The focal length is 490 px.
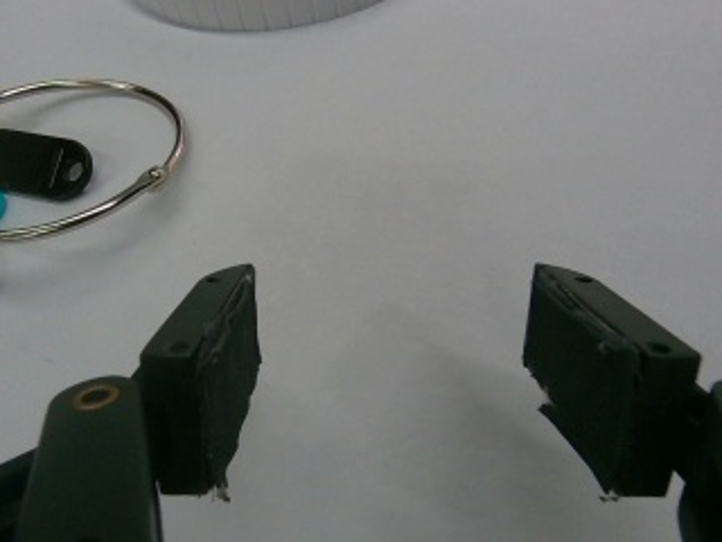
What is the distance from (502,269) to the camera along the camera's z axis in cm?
14.2

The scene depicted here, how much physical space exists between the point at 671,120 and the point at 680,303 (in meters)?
0.07

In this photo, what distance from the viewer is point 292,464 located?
11.6 cm

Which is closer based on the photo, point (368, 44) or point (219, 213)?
point (219, 213)

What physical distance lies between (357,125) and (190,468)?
0.444 ft

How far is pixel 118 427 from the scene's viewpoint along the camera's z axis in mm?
58

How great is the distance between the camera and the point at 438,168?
0.16 m

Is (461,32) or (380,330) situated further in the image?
(461,32)

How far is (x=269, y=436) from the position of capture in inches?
4.72

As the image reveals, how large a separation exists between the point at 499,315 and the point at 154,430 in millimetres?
95

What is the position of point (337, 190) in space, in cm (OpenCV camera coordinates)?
(-0.8, -2.6, 16.0)

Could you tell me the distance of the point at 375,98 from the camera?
0.597 feet

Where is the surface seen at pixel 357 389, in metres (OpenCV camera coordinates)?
(-0.001, 0.030, 0.125)

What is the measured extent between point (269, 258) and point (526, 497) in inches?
3.64

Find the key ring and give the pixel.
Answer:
[19, 170]

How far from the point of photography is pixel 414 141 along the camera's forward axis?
0.17 meters

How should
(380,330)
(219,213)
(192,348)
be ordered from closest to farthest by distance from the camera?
(192,348)
(380,330)
(219,213)

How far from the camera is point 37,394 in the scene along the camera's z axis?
0.420 ft
